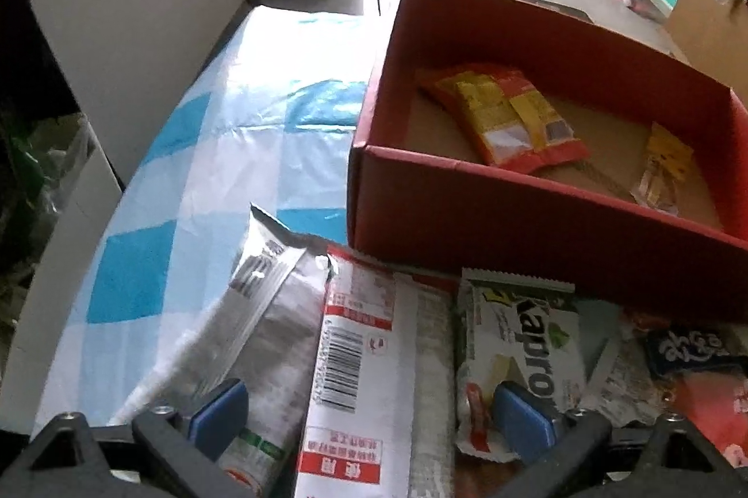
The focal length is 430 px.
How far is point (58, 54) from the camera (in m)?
0.23
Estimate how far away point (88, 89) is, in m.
0.28
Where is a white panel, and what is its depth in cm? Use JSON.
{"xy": [149, 12], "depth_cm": 33.8}
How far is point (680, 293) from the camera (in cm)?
17.4
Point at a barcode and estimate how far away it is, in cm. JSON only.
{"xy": [340, 368], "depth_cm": 15.0}
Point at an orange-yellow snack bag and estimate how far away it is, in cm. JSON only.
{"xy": [504, 113], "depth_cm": 23.4}
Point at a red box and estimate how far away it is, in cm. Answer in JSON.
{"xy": [537, 225], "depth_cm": 15.6}
